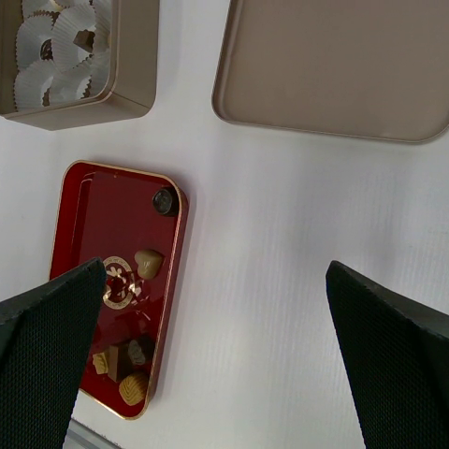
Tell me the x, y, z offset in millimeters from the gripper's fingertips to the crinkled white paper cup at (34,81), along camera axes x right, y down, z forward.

(-212, -182, 268)

